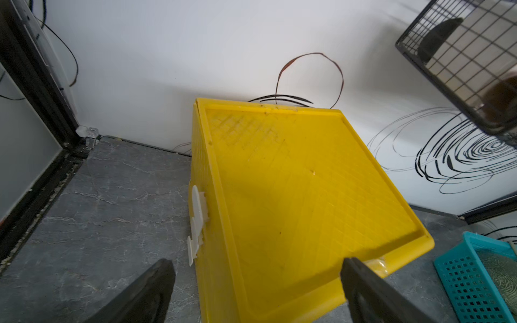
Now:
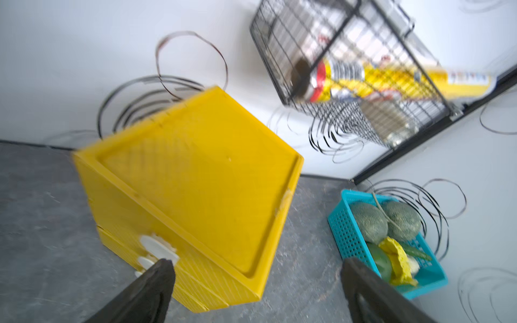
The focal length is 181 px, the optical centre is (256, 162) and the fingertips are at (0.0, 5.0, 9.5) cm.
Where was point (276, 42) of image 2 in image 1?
[460, 54]
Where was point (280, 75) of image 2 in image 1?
[471, 94]
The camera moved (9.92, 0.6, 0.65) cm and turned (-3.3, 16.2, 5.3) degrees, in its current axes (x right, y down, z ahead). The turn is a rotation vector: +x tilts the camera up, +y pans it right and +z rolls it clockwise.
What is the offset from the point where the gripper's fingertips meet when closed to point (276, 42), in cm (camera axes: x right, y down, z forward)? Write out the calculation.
In image 1: (460, 54)
Lens distortion: small
Without the rotation = (460, 54) rotated by (3.3, -16.2, -5.3) degrees = (366, 52)
Disparity in x = 366 - 276 = 90 px
Pixels from centre = 366 - 256 = 110 px
Depth = (focal length * move right - pixels from centre * move ahead) / disparity = (181 * 9.92 - 110 * 0.65) / 90 = (1795.52 - 71.5) / 90 = 1724.02 / 90 = 19.2 cm
Right of the camera ~ 2.2 cm
Down from the camera ~ -12.0 cm
From the fingertips = (right, down, depth) - fingertips = (2.2, -12.0, 19.2) - (0.0, 5.0, 9.5) = (2.2, -17.0, 9.7) cm
Is that point where the fingertips would close? no
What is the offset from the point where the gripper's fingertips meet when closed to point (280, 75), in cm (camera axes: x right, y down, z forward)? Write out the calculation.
In image 1: (471, 94)
Lens distortion: small
Without the rotation = (471, 94) rotated by (3.3, -16.2, -5.3) degrees = (374, 85)
Disparity in x = 374 - 280 = 94 px
Pixels from centre = 374 - 256 = 118 px
Depth = (focal length * move right - pixels from centre * move ahead) / disparity = (181 * 9.92 - 118 * 0.65) / 94 = (1795.52 - 76.7) / 94 = 1718.82 / 94 = 18.3 cm
Right of the camera ~ 2.4 cm
Down from the camera ~ -8.3 cm
From the fingertips = (right, down, depth) - fingertips = (2.4, -8.3, 18.3) - (0.0, 5.0, 9.5) = (2.4, -13.3, 8.8) cm
Is that point where the fingertips would close? no
